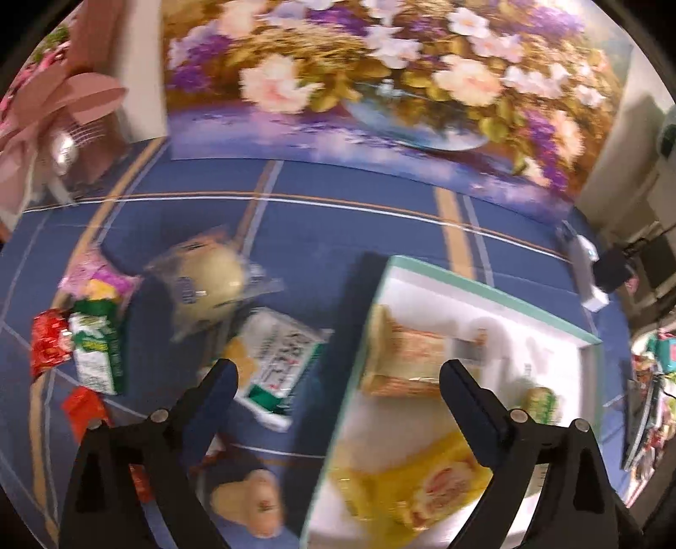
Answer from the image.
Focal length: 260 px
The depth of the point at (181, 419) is 2.5 inches.
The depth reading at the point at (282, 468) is 5.6 inches.
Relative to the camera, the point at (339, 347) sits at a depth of 7.4 inches.
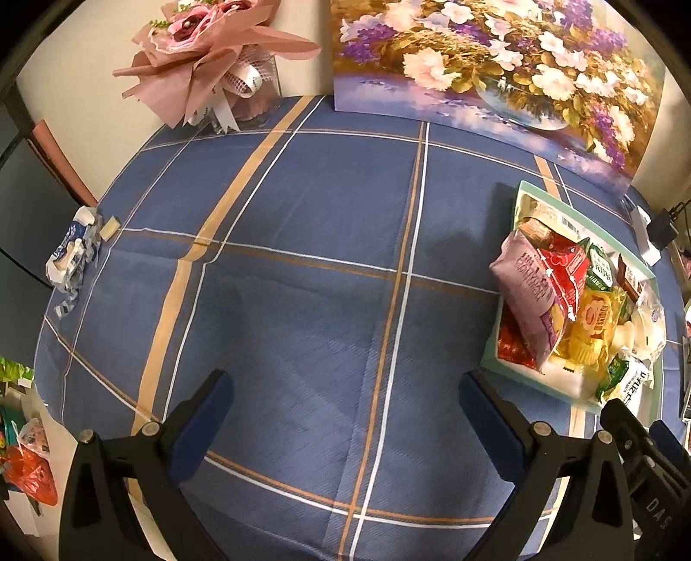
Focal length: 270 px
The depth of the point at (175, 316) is 9.4 inches.
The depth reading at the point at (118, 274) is 10.6 inches.
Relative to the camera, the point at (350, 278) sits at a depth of 9.5 inches.
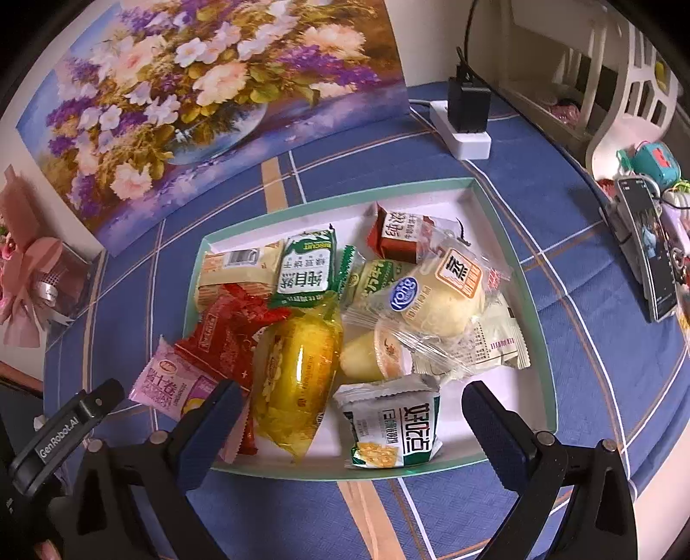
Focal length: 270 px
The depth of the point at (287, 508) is 6.5 inches.
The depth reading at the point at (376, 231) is 8.6 inches.
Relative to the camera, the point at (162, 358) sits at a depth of 6.7 inches.
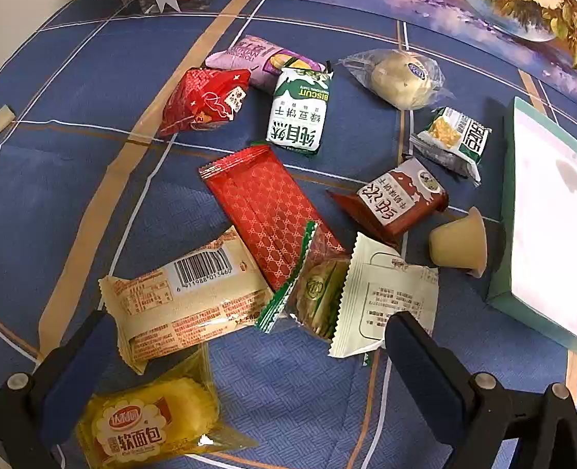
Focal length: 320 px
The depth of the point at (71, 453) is 5.6 inches.
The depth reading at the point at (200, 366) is 6.2 inches.
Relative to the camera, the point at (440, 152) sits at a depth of 9.2 inches.
